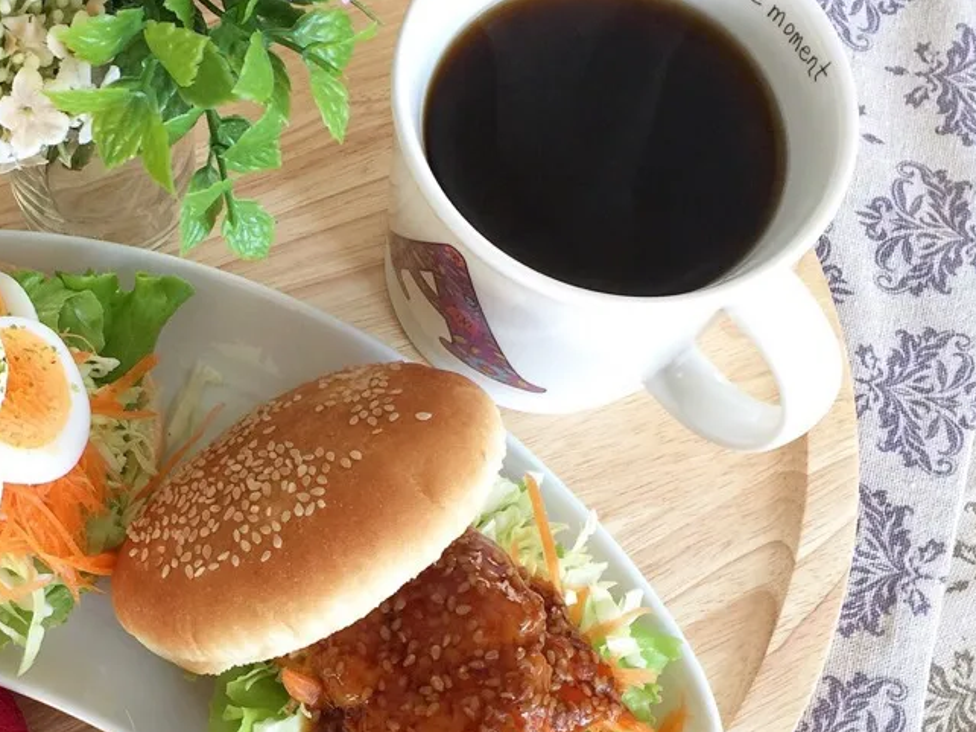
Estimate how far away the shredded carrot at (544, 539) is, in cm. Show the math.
Edge pixels: (530, 475), (559, 593)
Physical span ≈ 2.7 cm
Apparent span = √((559 - 530)² + (593 - 475)²) = 122 px
Focal length ≈ 1560 px
Depth = focal length · physical span / apparent span = 1560 · 2.7 / 122 = 34.5 cm
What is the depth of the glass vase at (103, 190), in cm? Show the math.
Edge pixels: (8, 184), (204, 145)
Physical span ≈ 5.0 cm
Apparent span = √((204 - 8)² + (184 - 145)²) = 200 px
Depth = focal length · physical span / apparent span = 1560 · 5.0 / 200 = 39.0 cm
